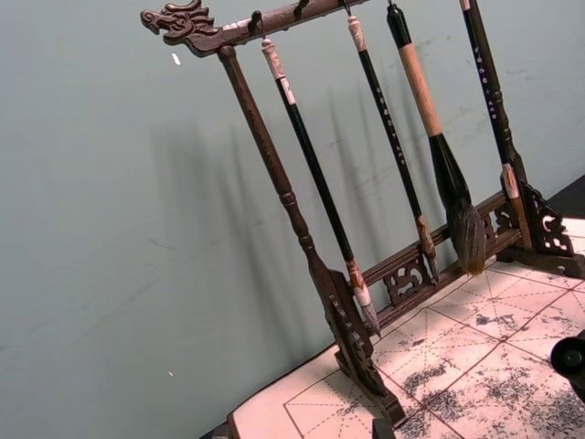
### Give a pixel on the wall, and its distance along the optical axis in cm.
(91, 228), 38 cm

### Depth to the surface at (7, 93), please. Report lengths in cm. Use a full sentence.
Along the camera's viewing axis, the surface at (7, 93) is 34 cm out.

